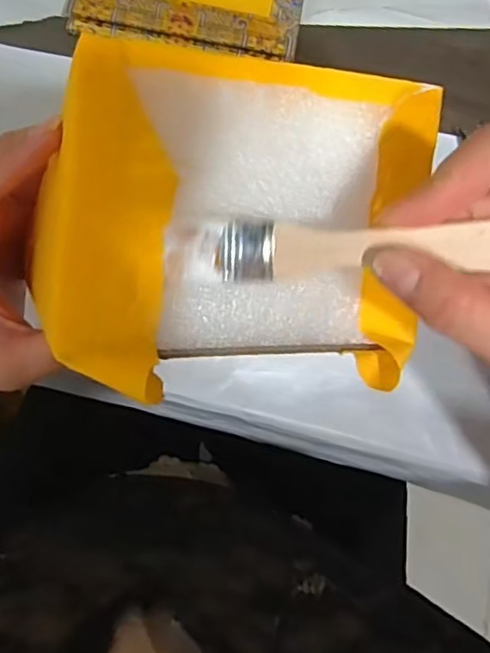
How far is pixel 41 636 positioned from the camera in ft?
0.884

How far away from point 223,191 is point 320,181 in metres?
0.043

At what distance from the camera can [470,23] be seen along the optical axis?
51.5cm

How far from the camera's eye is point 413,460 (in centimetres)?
47.7

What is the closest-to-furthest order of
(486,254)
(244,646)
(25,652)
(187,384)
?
(486,254) → (25,652) → (244,646) → (187,384)

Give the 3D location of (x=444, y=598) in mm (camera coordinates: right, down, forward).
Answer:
(333, 445, 1161)

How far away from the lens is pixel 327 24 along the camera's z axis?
0.497 metres

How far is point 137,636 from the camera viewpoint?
0.890 feet

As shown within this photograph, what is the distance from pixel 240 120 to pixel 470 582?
1136 mm

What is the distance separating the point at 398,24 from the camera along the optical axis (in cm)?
50.9

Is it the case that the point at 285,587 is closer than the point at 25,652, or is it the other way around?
the point at 25,652

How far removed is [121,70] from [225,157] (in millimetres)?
50

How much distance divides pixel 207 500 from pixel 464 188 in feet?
0.967

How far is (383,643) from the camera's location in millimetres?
312

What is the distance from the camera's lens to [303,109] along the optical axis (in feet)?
0.723

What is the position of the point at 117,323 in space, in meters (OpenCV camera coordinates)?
(-0.047, -0.002, 0.213)

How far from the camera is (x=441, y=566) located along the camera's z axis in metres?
1.189

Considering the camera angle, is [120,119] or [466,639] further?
[466,639]

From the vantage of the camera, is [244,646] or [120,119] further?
[244,646]

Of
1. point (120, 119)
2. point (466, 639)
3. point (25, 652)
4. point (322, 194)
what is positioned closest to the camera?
point (120, 119)

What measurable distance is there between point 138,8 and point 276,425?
35.0 cm

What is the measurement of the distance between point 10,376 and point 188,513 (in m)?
0.173

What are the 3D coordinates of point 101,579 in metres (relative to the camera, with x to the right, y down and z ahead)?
(-0.070, 0.116, 0.303)
